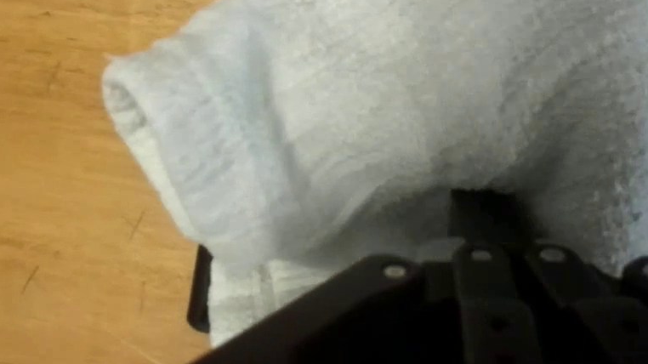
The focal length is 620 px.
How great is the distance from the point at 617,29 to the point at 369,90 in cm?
6.1

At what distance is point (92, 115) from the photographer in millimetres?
322

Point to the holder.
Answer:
[199,293]

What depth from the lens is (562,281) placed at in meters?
0.117

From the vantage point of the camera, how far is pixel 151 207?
32.8 centimetres

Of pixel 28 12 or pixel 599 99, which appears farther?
pixel 28 12

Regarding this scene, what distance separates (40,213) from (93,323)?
0.066 metres

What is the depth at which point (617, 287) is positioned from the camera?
12.0 centimetres

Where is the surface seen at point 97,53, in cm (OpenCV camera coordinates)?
(-11.1, -6.4, 31.4)

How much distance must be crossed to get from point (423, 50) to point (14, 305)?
29.5cm

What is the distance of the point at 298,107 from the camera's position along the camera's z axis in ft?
0.521

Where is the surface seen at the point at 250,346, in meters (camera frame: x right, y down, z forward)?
(-0.011, 0.026, 0.101)

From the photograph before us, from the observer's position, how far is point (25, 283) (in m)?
0.351

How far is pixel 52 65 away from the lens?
319 mm

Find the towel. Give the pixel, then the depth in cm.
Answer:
(417, 64), 15.4 cm

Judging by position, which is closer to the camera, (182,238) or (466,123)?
(466,123)

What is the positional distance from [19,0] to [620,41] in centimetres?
28.6

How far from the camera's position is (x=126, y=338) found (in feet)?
1.144

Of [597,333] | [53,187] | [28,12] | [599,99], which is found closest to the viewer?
[597,333]
